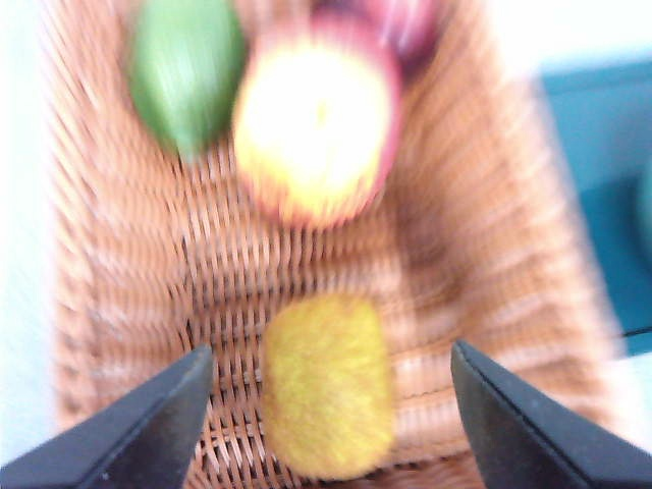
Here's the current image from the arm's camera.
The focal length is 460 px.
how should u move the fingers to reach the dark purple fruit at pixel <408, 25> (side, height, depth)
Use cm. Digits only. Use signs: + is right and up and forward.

3.3, 9.0, 12.9

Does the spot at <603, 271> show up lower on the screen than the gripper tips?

no

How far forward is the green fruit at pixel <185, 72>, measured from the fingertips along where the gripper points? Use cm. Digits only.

11.7

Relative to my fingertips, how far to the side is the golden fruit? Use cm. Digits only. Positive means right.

-0.3

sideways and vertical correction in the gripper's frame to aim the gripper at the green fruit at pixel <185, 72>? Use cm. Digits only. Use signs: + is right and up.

-6.7, 7.0

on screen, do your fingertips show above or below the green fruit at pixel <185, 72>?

below

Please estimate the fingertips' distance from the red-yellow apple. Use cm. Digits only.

9.7

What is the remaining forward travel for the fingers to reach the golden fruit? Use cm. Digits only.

3.8

